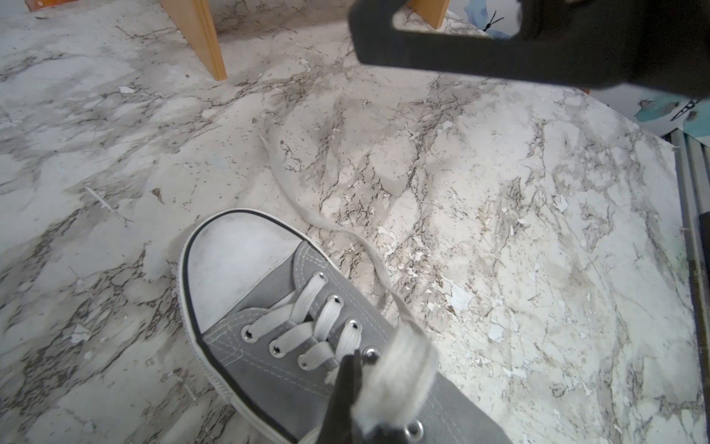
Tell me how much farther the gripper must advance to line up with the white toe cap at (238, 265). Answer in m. 0.052
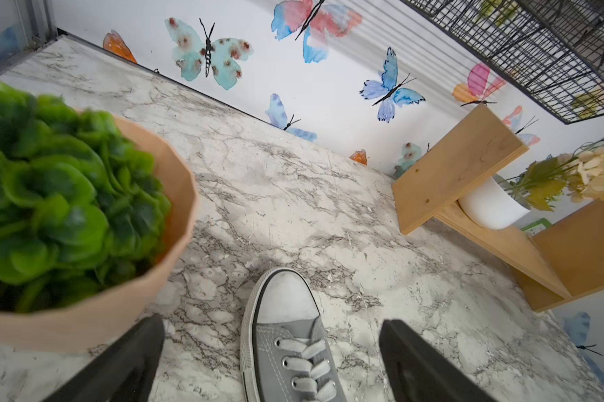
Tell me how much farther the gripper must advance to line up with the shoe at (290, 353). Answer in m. 0.070
